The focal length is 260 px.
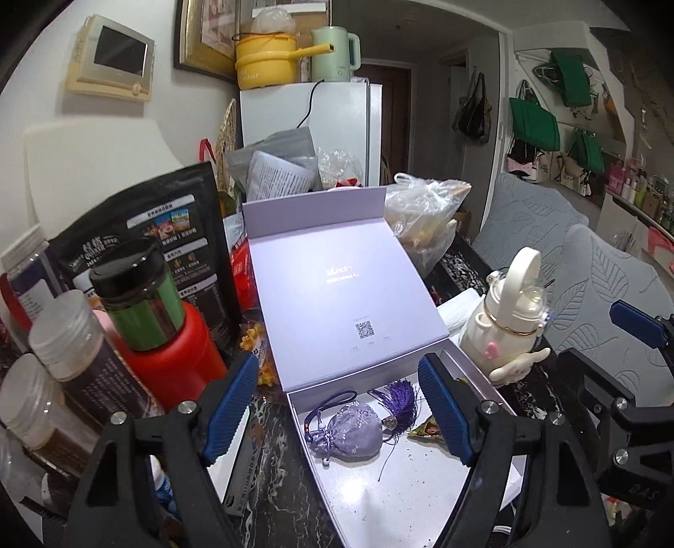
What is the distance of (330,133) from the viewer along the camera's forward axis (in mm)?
807

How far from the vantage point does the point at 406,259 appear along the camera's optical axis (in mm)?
375

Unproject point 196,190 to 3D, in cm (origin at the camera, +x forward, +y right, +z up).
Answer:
(25.3, -16.0, 10.9)

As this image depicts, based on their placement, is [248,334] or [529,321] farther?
[248,334]

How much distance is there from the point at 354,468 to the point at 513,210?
35.56 inches

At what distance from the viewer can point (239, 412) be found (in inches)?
3.41

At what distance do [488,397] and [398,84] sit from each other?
3950 mm

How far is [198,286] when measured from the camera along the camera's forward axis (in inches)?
11.23

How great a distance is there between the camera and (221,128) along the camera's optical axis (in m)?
0.398

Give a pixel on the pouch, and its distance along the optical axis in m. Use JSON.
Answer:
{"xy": [352, 430], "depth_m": 0.238}

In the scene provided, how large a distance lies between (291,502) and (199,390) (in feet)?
0.507

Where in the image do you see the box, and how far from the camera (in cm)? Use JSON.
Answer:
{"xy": [476, 380], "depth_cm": 27.3}

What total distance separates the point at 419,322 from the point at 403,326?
24mm

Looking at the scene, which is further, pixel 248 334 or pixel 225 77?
pixel 225 77

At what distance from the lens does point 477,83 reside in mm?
1416

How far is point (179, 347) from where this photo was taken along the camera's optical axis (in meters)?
0.190

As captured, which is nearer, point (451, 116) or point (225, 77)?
point (225, 77)

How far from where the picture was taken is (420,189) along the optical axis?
0.415m

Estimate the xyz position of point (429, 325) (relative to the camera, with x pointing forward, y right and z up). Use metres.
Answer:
(0.322, 0.124, -0.053)
